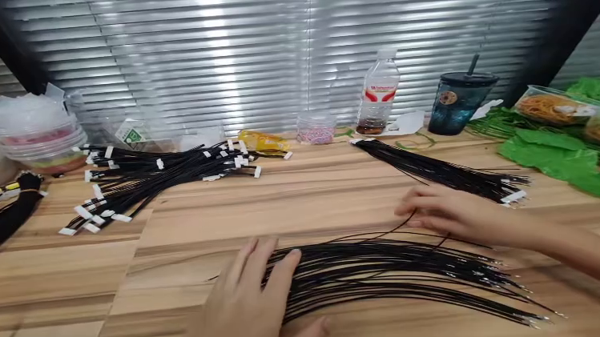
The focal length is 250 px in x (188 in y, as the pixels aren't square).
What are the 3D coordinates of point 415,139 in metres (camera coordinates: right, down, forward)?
(0.235, -0.082, 0.566)

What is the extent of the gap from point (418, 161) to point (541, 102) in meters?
0.346

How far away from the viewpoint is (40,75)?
1.283ft

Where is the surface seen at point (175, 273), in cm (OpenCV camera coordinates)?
(-13.6, 15.2, 26.9)

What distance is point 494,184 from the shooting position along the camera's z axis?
0.422m

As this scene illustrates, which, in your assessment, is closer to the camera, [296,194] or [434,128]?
[296,194]

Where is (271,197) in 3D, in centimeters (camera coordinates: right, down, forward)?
(-4.4, 5.7, 38.1)

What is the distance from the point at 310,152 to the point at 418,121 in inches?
10.90

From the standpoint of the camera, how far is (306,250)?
305 millimetres

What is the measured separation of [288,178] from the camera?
1.412 feet

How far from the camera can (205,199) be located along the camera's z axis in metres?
0.373

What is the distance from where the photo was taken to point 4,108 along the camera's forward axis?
13.50 inches

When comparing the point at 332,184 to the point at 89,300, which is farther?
the point at 332,184

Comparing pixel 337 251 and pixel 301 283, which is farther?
pixel 337 251

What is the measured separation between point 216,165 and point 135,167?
0.158m

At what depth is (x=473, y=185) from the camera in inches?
16.46

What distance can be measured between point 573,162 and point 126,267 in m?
0.686

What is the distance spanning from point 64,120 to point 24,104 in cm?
6.5

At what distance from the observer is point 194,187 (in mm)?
402

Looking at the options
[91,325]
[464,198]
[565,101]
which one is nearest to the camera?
[91,325]

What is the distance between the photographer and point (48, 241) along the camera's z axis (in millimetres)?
301

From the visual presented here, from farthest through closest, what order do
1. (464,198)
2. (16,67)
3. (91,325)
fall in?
(16,67) > (464,198) > (91,325)

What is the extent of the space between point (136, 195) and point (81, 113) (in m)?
0.269
